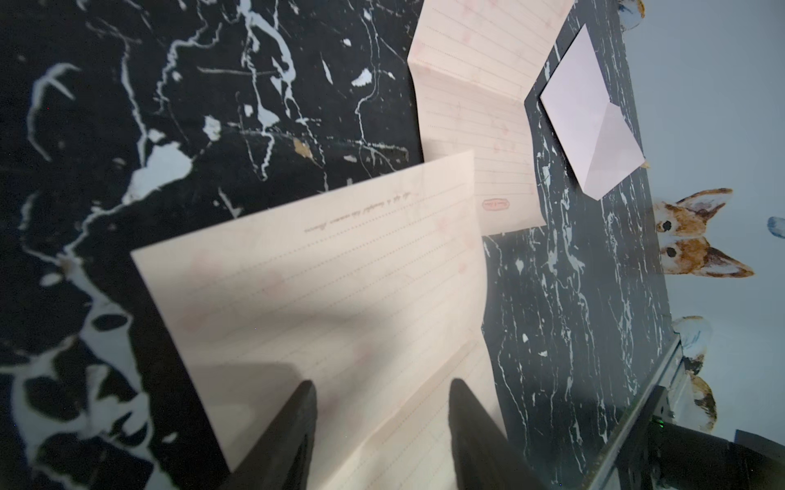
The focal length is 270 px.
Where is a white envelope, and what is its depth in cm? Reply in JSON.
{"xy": [598, 141], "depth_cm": 34.5}
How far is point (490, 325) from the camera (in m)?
0.181
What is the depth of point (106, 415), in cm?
7.6
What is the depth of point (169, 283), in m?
0.086
